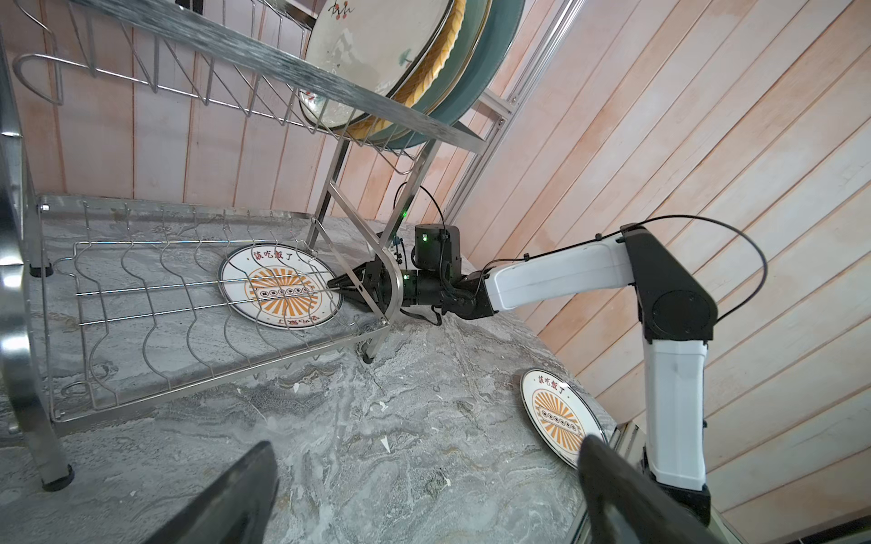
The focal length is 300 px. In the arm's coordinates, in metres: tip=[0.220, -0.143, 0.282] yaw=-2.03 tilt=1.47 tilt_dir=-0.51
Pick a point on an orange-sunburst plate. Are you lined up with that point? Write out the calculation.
Orange-sunburst plate: pixel (280, 291)
Where the gripper would land if lowered straight down: below the image
Error right in the image ≈ -0.120 m
Error up in the image ≈ 0.341 m
Image right, in the arm's axes = (cos(yaw), sin(yaw)) = (cos(-2.03), sin(-2.03)) = (-0.443, -0.896)
Image up, in the arm's axes = (-sin(yaw), cos(yaw)) = (0.896, -0.443)
Move = error right × image right + error up × image up = -0.120 × (-0.443, -0.896) + 0.341 × (0.896, -0.443) = (0.359, -0.044) m
Goal = tip + move = (0.220, -0.143) + (0.359, -0.044) = (0.579, -0.187) m
Length of the move = √(0.359² + (-0.044)²) = 0.362 m
Lined up (within 0.02 m)? 0.362 ≥ 0.02, so no
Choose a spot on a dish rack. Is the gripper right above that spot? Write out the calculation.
Dish rack: pixel (330, 85)
Where the gripper would land if lowered straight down: below the image
Error right in the image ≈ -0.084 m
Error up in the image ≈ 0.145 m
Image right, in the arm's axes = (cos(yaw), sin(yaw)) = (cos(-2.03), sin(-2.03)) = (-0.443, -0.896)
Image up, in the arm's axes = (-sin(yaw), cos(yaw)) = (0.896, -0.443)
Move = error right × image right + error up × image up = -0.084 × (-0.443, -0.896) + 0.145 × (0.896, -0.443) = (0.167, 0.011) m
Goal = tip + move = (0.220, -0.143) + (0.167, 0.011) = (0.387, -0.132) m
Length of the move = √(0.167² + 0.011²) = 0.167 m
Lined up (within 0.02 m)? 0.167 ≥ 0.02, so no
